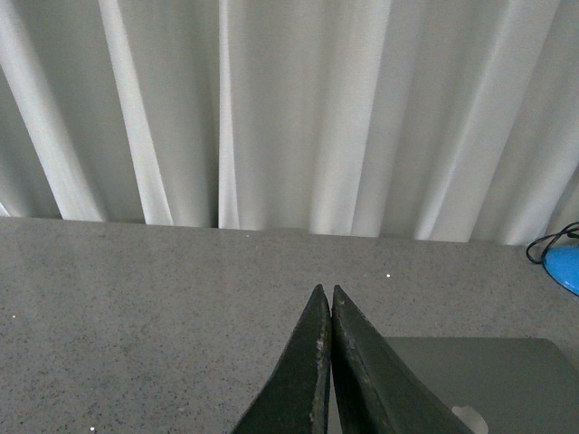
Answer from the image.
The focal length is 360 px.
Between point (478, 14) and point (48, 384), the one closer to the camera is point (48, 384).
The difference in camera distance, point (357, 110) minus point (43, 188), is -0.137 m.
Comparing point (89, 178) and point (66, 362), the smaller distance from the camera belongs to point (66, 362).
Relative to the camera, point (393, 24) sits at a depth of 0.428 m.
